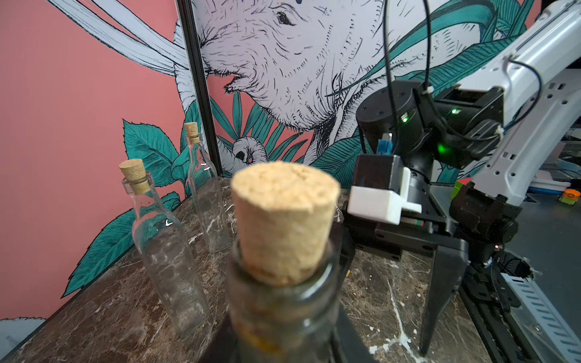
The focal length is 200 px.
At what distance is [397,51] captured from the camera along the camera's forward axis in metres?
0.558

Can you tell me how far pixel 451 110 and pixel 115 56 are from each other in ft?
2.213

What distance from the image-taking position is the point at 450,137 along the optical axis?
22.1 centimetres

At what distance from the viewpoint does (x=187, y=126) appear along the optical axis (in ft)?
1.216

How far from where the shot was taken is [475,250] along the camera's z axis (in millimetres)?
389

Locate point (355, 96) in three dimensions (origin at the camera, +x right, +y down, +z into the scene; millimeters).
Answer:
(216, -230, 630)

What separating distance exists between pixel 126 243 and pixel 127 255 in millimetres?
65

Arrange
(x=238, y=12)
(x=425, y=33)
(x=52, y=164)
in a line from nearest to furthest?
1. (x=52, y=164)
2. (x=425, y=33)
3. (x=238, y=12)

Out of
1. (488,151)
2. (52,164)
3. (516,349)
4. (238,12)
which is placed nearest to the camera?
(488,151)

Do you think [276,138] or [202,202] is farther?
[276,138]

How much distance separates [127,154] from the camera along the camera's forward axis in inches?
20.55

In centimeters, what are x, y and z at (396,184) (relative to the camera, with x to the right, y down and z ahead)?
(7.6, 0.5, 14.0)

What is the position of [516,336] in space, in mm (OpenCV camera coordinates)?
(353, 229, 310)

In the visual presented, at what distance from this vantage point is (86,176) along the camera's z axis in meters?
0.439

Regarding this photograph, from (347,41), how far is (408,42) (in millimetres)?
159

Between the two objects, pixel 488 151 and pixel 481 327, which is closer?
pixel 488 151

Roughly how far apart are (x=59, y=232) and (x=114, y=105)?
279 millimetres

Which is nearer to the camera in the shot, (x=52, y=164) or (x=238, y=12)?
(x=52, y=164)

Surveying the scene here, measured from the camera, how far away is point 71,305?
380 mm

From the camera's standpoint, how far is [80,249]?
0.434m

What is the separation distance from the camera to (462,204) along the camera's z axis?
0.375 metres

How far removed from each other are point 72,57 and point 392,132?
59.9 cm

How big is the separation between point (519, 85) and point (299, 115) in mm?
529
